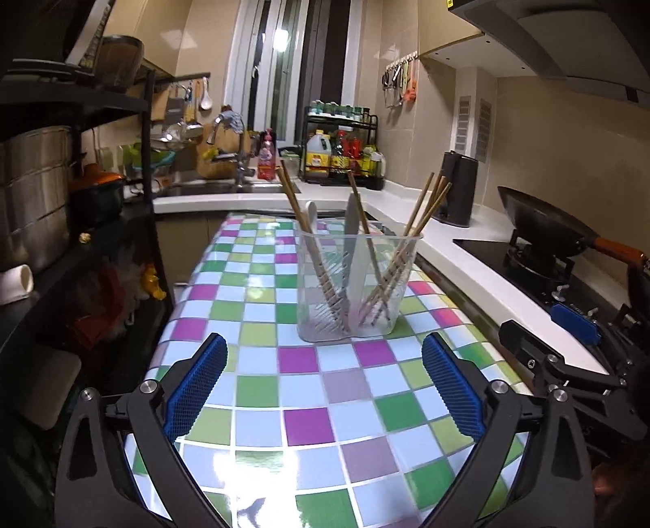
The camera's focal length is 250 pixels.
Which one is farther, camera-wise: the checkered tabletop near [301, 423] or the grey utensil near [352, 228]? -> grey utensil
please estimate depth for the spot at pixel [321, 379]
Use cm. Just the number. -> 27.2
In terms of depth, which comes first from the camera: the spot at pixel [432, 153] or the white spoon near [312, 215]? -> white spoon near [312, 215]
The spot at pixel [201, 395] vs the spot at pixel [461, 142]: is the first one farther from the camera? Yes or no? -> No.
